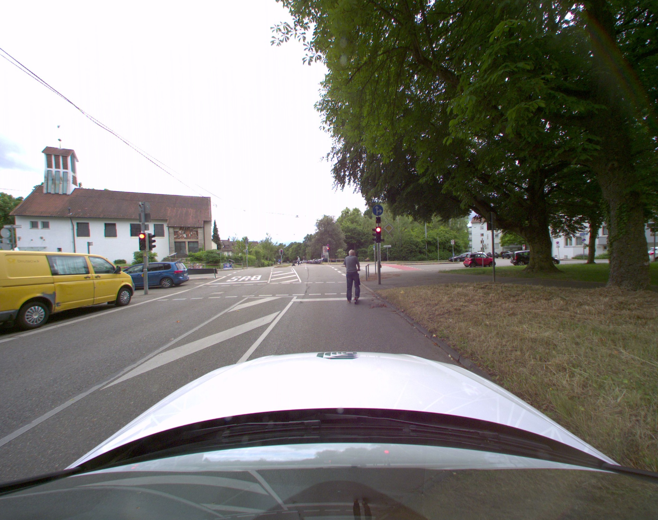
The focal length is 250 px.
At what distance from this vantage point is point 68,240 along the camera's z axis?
37.9 metres

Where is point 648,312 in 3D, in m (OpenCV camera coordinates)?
(5.23, 0.89, 4.09)

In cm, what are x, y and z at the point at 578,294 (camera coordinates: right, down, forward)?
(575, 84, 577)

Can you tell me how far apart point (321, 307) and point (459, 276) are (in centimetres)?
1023

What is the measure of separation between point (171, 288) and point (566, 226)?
25.4 metres

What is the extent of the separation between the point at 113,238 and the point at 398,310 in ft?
167

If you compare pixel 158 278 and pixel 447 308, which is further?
pixel 158 278

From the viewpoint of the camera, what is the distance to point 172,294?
1190 centimetres

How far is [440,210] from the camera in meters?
16.7

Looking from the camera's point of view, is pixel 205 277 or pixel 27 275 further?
pixel 205 277

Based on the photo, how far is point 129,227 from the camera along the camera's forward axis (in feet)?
136

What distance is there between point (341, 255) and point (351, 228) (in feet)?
45.4

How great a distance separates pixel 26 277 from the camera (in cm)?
601

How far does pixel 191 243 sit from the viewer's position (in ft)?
144

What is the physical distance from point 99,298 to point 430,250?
44.5m

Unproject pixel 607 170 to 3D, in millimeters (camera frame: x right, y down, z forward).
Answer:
(6200, -1974, 5575)

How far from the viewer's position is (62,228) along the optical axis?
3758 centimetres

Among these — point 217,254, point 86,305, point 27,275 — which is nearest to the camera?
point 27,275

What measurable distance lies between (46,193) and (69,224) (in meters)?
7.90

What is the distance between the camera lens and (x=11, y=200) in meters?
56.2

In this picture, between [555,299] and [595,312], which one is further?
[555,299]

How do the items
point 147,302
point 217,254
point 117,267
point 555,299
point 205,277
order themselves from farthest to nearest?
point 217,254 > point 205,277 > point 147,302 > point 117,267 > point 555,299

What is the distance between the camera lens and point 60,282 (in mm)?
6797
